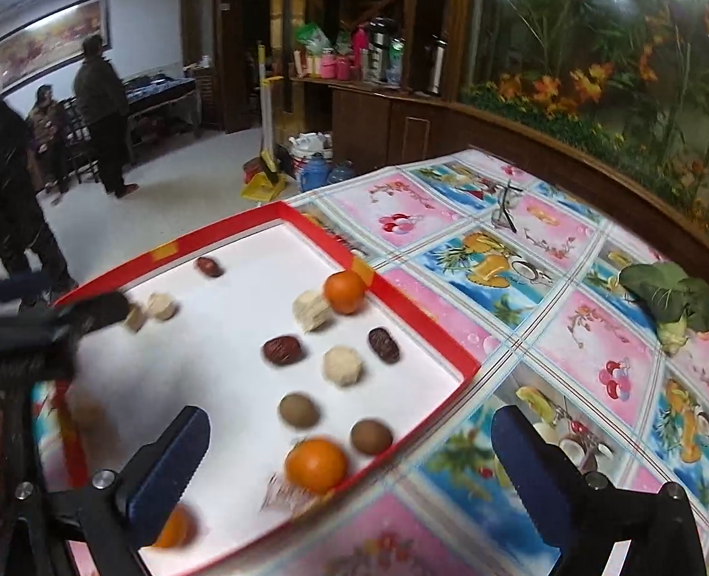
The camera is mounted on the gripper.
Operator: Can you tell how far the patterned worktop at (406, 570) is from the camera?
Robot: 0.124 meters
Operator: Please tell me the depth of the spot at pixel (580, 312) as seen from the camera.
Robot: 0.274 meters
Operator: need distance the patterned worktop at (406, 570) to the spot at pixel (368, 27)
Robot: 1.945 meters
